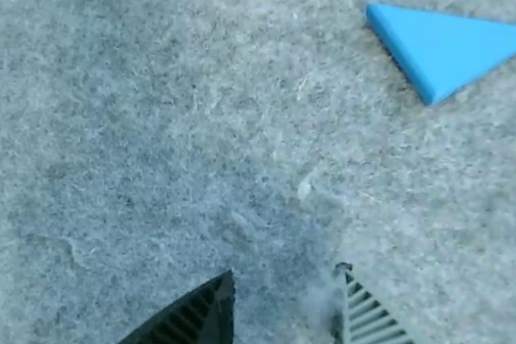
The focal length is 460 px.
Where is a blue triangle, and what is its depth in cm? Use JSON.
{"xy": [443, 52], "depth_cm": 12.7}
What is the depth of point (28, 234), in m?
0.146
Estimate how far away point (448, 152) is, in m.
0.133
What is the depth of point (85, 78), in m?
0.150
